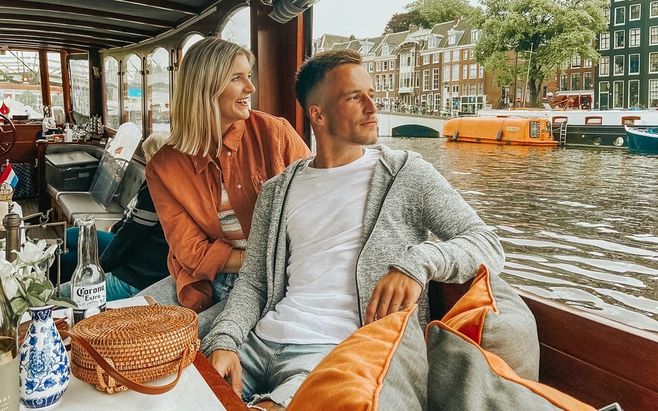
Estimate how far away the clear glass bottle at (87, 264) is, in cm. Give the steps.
Edges: (88, 214), (88, 317)
Actual size: about 25.6 cm
Size in the image = 317 - 214 = 103 px
Focal length: about 500 px
Depth = focal length * actual size / size in the image = 500 * 25.6 / 103 = 124.3 cm
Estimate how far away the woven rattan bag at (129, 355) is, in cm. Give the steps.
Edges: (59, 331), (197, 321)
Actual size: about 27.7 cm
Size in the image = sqrt((197 - 59)^2 + (331 - 321)^2) = 138 px
Depth = focal length * actual size / size in the image = 500 * 27.7 / 138 = 100.4 cm
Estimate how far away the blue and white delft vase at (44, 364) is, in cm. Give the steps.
Edges: (45, 306), (44, 410)
Actual size: about 19.0 cm
Size in the image = sqrt((45 - 44)^2 + (410 - 306)^2) = 104 px
Depth = focal length * actual size / size in the image = 500 * 19.0 / 104 = 91.3 cm
